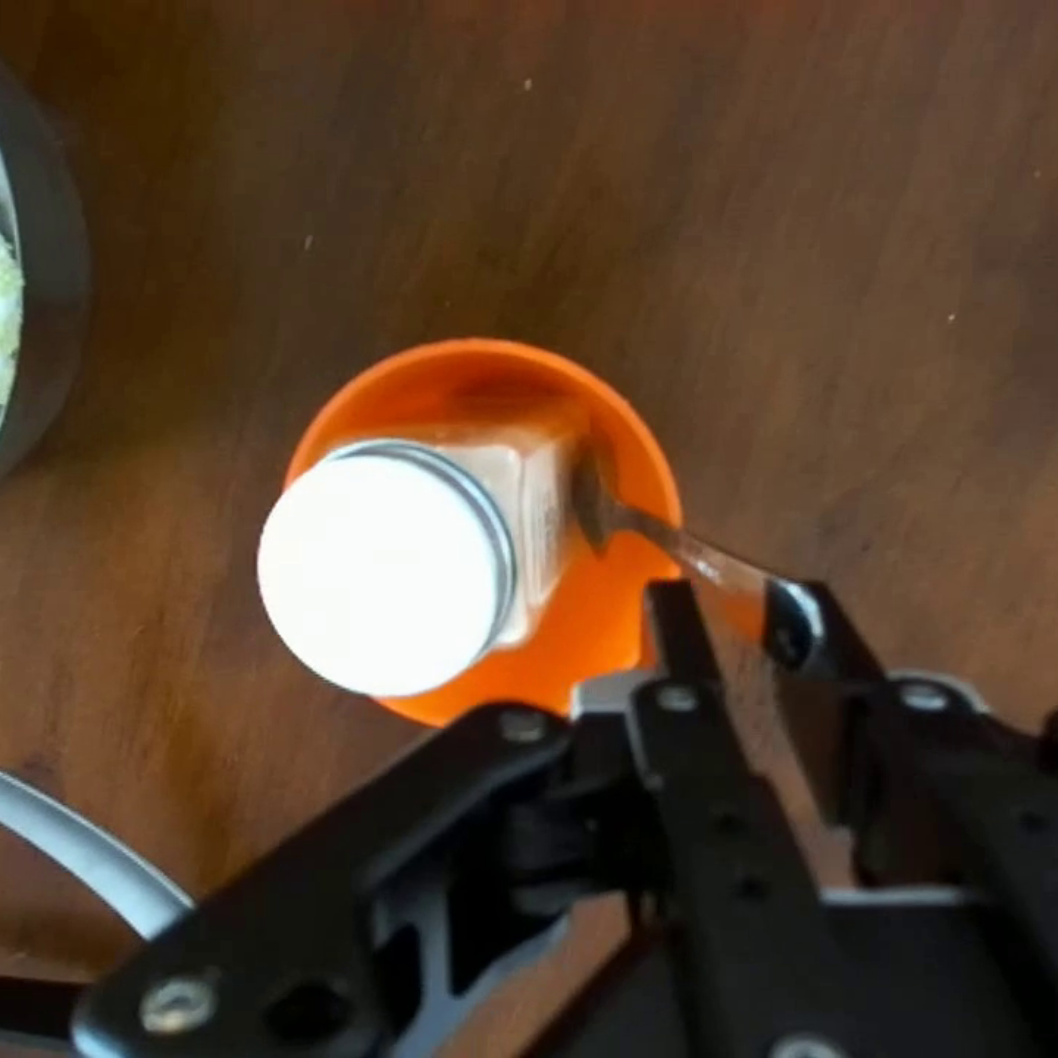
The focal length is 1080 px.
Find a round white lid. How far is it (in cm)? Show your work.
Pixel: (378, 556)
Edges: (379, 454), (379, 695)
Size in pixels = 695 - 454 = 241 px
Actual size ≈ 4.3 cm
Distance from the camera = focal length × actual size / size in pixels = 1080 × 4.3 / 241 = 19.3 cm
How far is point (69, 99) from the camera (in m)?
0.264
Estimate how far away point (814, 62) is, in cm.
27.3
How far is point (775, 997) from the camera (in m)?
0.074
